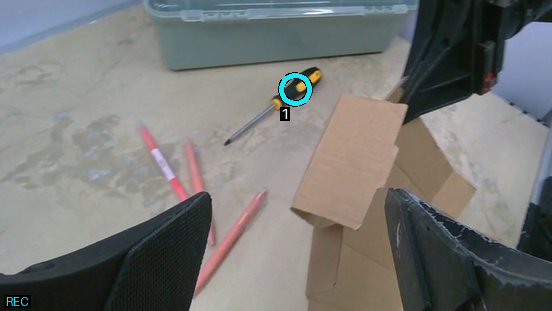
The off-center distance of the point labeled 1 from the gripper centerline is 1.2 inches to the left.
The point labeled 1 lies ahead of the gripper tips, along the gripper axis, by 13.0 inches.
